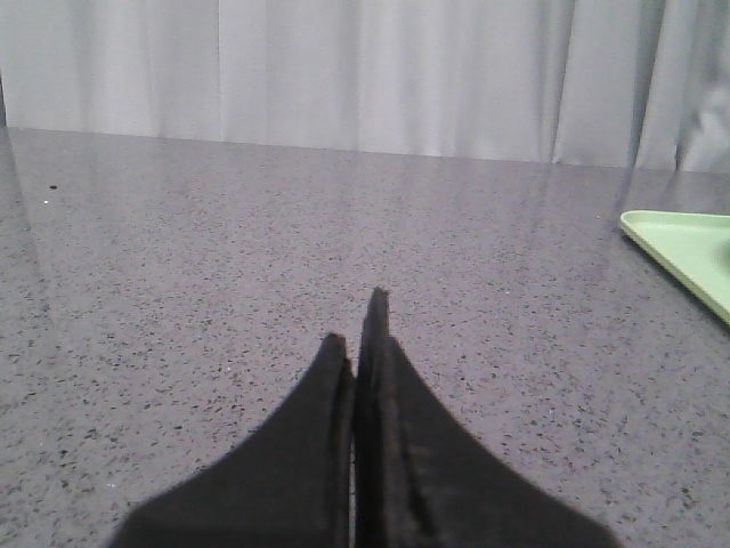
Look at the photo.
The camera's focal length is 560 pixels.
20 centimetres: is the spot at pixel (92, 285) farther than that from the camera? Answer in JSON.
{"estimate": true}
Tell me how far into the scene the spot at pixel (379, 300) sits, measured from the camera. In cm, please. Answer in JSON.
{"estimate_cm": 13.2}
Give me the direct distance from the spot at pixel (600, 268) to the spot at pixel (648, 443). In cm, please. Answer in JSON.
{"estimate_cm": 19.5}
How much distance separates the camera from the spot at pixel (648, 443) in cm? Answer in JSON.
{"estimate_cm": 24.0}
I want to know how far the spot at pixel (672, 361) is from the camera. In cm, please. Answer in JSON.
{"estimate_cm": 30.2}
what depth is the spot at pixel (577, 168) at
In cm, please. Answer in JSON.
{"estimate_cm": 72.3}
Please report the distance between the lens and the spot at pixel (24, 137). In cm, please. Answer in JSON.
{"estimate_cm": 71.1}
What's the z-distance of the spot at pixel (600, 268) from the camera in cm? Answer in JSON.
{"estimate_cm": 41.5}
